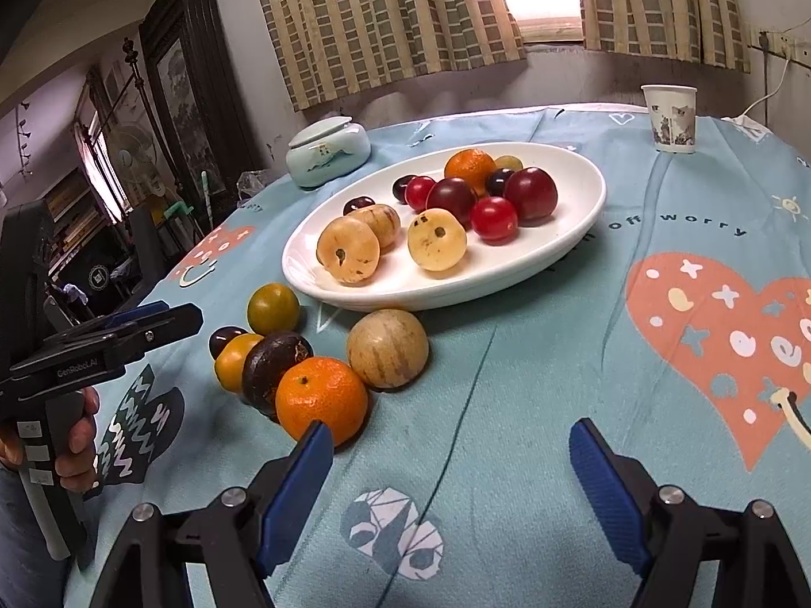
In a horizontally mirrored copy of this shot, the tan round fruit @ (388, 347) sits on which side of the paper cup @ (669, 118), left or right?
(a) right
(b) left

(a)

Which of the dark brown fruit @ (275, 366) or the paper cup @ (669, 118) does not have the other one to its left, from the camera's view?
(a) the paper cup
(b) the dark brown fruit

(b)

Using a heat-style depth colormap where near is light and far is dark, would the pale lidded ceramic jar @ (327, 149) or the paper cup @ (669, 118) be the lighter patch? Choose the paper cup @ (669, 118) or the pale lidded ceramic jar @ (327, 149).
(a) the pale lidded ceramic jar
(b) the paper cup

(b)

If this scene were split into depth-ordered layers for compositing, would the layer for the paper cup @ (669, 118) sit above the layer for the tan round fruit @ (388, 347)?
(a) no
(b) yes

(a)

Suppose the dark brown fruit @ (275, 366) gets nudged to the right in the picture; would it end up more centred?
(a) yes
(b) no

(a)

